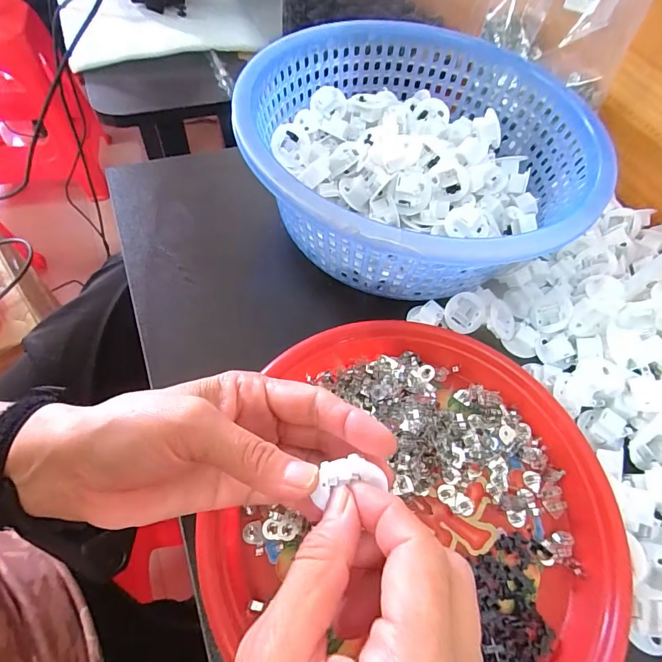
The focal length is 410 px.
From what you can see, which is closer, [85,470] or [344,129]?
[85,470]

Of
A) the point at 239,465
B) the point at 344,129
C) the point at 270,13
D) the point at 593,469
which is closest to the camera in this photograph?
the point at 239,465

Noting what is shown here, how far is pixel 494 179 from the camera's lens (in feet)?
1.110

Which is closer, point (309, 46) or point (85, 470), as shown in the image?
point (85, 470)

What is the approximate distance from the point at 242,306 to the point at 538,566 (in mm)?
273

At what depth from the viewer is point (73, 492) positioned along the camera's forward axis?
0.580ft

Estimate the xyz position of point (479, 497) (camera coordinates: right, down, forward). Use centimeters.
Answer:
(9.6, 10.8, 26.5)

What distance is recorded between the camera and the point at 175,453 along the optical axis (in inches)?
6.65

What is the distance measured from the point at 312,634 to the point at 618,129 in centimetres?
51.2

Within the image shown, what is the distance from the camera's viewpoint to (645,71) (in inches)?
15.06

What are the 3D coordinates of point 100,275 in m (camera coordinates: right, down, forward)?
(-0.212, -0.051, 0.375)

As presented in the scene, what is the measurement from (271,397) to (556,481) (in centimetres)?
20.4

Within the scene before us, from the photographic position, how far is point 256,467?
6.61 inches

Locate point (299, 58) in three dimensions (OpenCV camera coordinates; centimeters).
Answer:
(-2.8, -23.8, 35.6)

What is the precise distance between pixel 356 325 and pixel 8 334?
565mm

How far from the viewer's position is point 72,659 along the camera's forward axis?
0.895ft

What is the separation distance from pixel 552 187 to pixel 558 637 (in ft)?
1.056

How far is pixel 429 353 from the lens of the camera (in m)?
0.307

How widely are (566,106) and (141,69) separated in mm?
457

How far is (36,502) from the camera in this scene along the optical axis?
0.185 meters

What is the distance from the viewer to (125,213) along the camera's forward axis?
0.367 metres

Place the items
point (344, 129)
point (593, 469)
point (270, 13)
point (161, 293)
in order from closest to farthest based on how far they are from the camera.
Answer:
point (593, 469) < point (161, 293) < point (344, 129) < point (270, 13)

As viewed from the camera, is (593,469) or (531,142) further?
(531,142)
